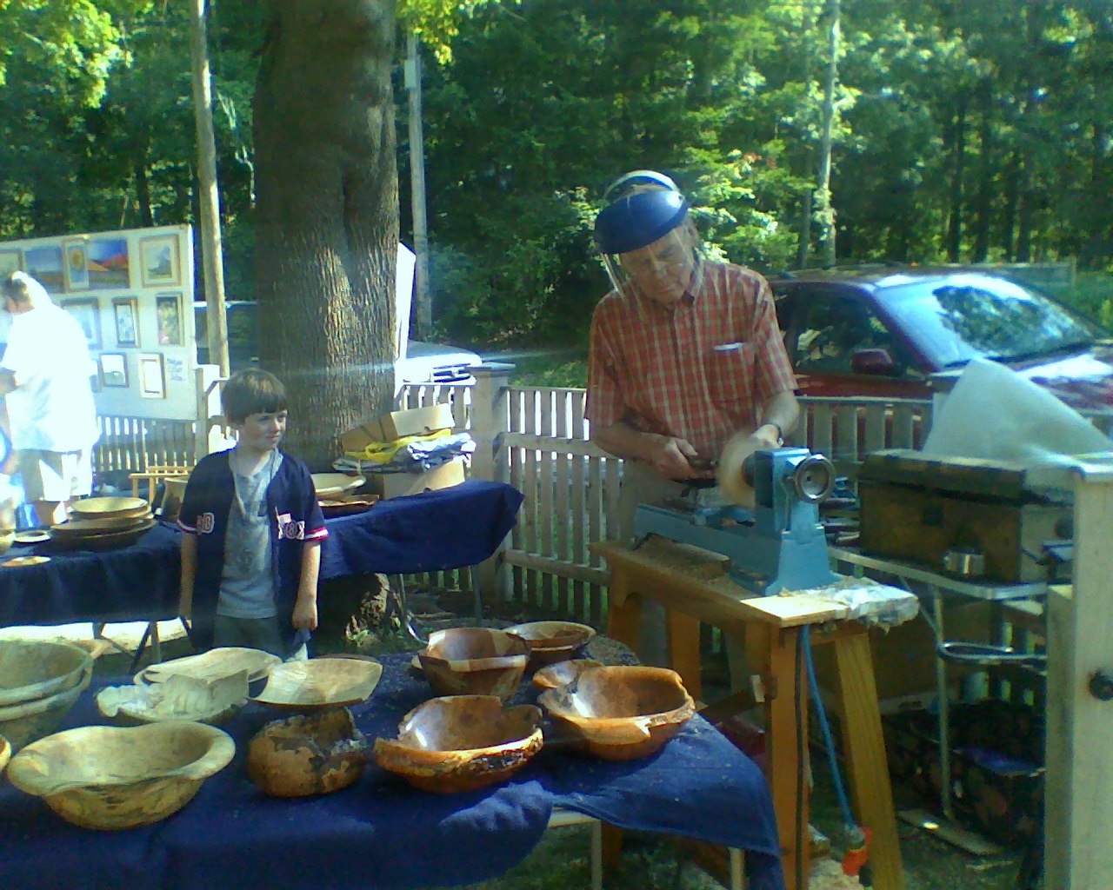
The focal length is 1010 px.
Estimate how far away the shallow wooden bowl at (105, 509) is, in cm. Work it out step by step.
Edge pixels: (70, 511), (149, 506)
Physical span ≈ 27.9 cm
Span in the image = sqrt((149 - 70)^2 + (511 - 506)^2) = 79 px
Depth = focal length * physical span / span in the image = 1010 * 27.9 / 79 = 356.7 cm
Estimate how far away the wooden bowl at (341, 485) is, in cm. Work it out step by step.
Edge pixels: (313, 483), (366, 481)
Physical span ≈ 21.4 cm
Span in the image = sqrt((366 - 313)^2 + (483 - 481)^2) = 53 px
Depth = focal length * physical span / span in the image = 1010 * 21.4 / 53 = 407.8 cm
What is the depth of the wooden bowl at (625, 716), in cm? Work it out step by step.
Edge pixels: (537, 699), (695, 712)
Physical span ≈ 29.0 cm
Span in the image = sqrt((695 - 537)^2 + (712 - 699)^2) = 159 px
Depth = focal length * physical span / span in the image = 1010 * 29.0 / 159 = 184.2 cm
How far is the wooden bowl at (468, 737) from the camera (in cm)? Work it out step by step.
Edge pixels: (372, 748), (543, 740)
Physical span ≈ 28.5 cm
Span in the image = sqrt((543 - 372)^2 + (748 - 740)^2) = 171 px
Depth = focal length * physical span / span in the image = 1010 * 28.5 / 171 = 168.3 cm
